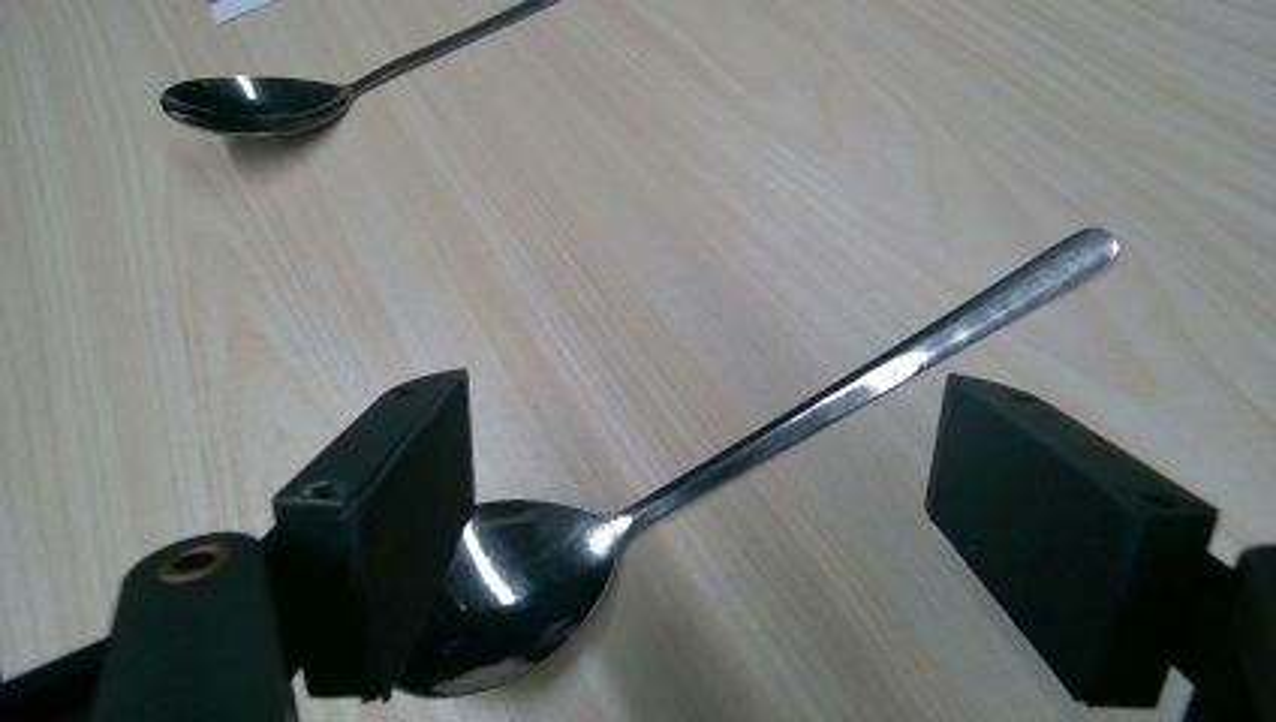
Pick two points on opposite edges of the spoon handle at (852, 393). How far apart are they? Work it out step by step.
Physical size ≈ 13.4 cm
Edges: (630, 527), (1112, 237)
Apparent size = √((1112 - 630)² + (527 - 237)²) = 563 px
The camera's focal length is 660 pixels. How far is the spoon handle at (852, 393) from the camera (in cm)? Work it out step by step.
Depth = focal length · physical size / apparent size = 660 · 13.4 / 563 = 15.7 cm
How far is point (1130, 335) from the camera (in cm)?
14.6
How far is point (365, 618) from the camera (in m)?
0.066
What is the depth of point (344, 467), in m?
0.069
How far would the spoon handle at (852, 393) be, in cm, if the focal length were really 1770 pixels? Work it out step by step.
Depth = focal length · physical size / apparent size = 1770 · 13.4 / 563 = 42.1 cm
